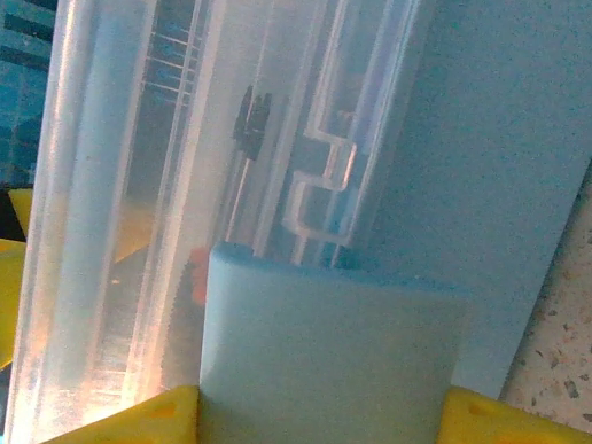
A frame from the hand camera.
Question: How much further away from here is the spot at pixel <4, 280> than the spot at pixel <405, 390>?
Answer: 4.8 cm

Question: How much further away from here is the spot at pixel <560, 278> than the spot at pixel <231, 371>?
Answer: 4.2 cm

Question: How much further away from here is the spot at pixel <500, 194> than the spot at pixel <306, 436>?
Answer: 3.1 cm

Question: Give me the direct distance from the spot at pixel <405, 390> to the spot at pixel <4, 280>.
Answer: 11.2 cm

Question: is the spot at pixel <75, 267> closer than 17 cm to the camera
Answer: yes

Question: For the log: distance between the spot at pixel <231, 371> and the spot at pixel <560, 278>?
Answer: 9.7 cm

